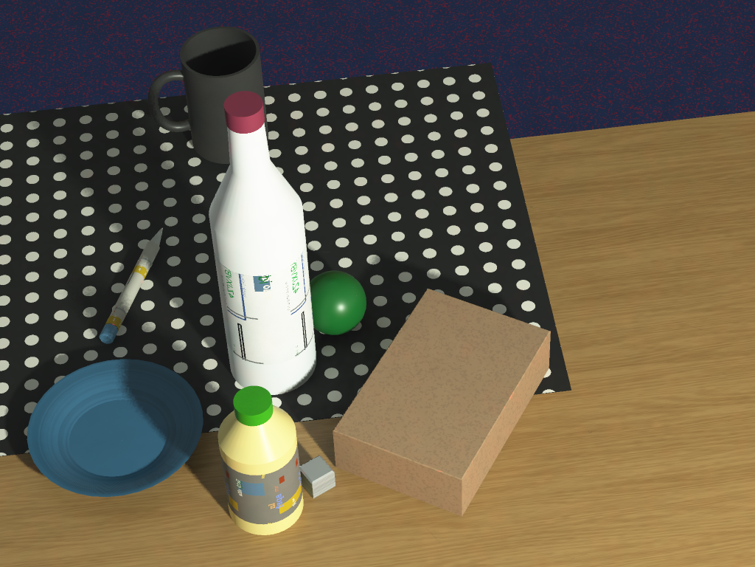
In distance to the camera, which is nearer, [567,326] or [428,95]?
[567,326]

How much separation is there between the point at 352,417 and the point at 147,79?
145.5cm

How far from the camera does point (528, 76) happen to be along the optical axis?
2900 mm

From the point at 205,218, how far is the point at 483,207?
0.26 meters

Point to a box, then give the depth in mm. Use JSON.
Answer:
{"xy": [442, 401], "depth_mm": 1582}

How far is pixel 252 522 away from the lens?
1548 millimetres

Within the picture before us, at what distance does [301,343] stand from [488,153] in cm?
33.4

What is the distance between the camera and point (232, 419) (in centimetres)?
149.6

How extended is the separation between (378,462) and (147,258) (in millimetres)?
332

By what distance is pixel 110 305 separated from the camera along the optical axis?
1737mm

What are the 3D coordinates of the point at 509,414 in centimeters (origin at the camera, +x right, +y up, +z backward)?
(11.0, -10.9, -159.7)

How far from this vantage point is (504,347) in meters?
1.62

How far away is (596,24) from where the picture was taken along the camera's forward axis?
2.98 meters

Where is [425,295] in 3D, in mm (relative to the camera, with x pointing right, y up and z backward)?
(42, -11, -1663)

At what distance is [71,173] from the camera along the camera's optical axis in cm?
185.8

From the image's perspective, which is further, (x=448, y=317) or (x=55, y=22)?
(x=55, y=22)

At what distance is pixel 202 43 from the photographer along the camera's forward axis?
1.83 m

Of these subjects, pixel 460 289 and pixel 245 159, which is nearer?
pixel 245 159

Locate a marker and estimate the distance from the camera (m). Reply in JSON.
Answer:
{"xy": [130, 289], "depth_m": 1.733}
